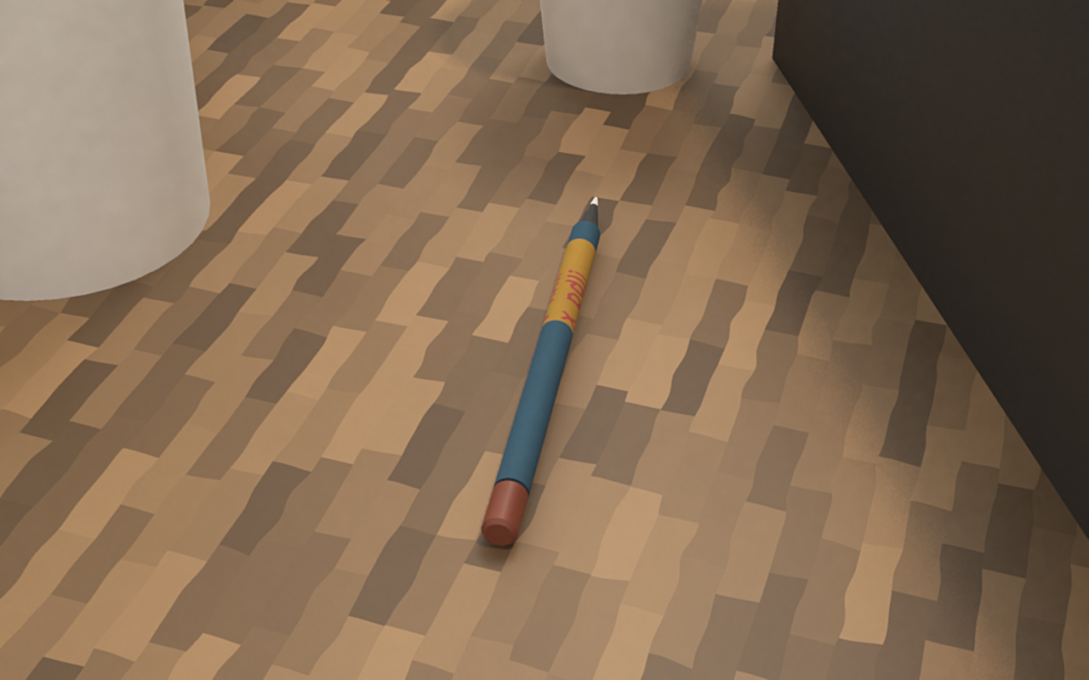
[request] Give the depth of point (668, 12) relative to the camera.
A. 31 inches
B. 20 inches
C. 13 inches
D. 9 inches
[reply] B.
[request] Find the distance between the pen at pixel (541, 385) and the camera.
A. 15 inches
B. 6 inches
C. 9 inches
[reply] A.
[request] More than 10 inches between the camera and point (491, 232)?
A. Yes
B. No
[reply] A.
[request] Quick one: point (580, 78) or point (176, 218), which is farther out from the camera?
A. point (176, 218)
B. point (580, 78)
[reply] B.
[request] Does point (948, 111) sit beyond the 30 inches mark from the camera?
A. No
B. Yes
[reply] A.
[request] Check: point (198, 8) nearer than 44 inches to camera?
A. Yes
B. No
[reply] A.
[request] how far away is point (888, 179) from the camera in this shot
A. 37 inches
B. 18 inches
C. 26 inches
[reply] B.
